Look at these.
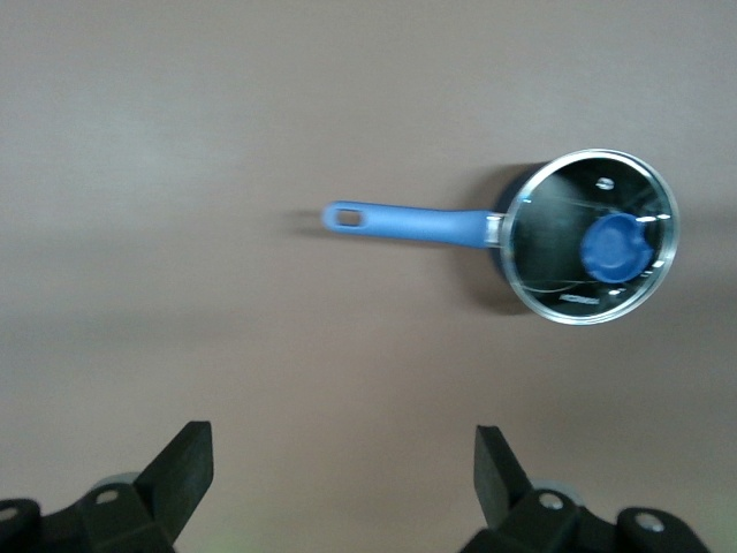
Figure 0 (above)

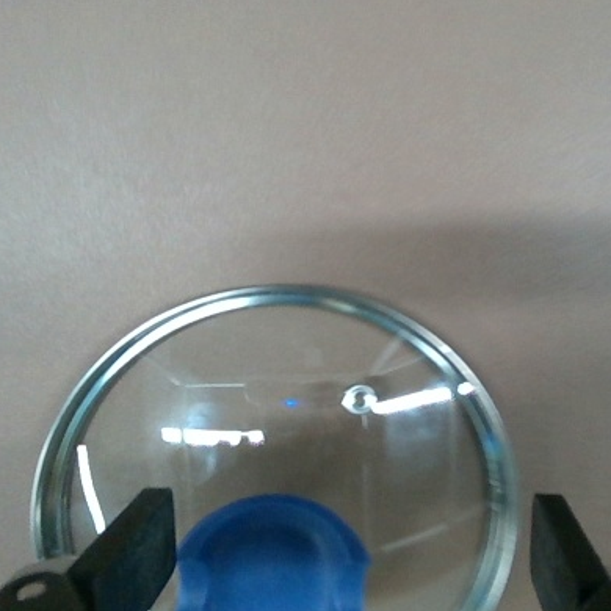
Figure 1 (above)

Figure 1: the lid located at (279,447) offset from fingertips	0.03 m left, 0.00 m up, 0.06 m forward.
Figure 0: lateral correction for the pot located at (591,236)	Right.
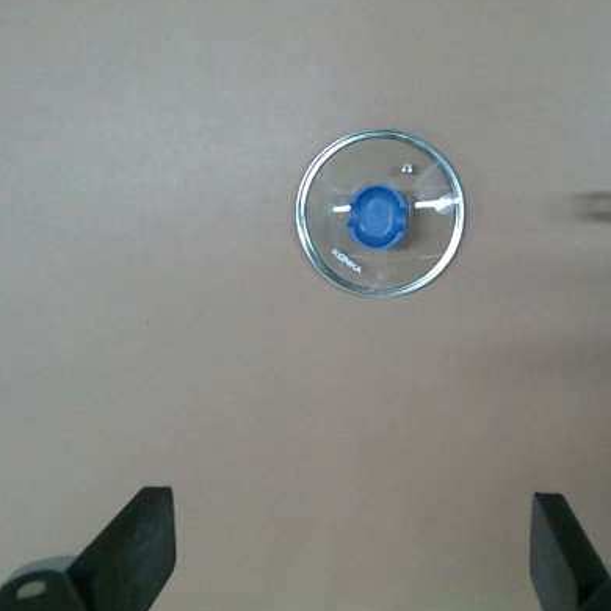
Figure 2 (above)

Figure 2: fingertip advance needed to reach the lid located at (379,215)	0.42 m.
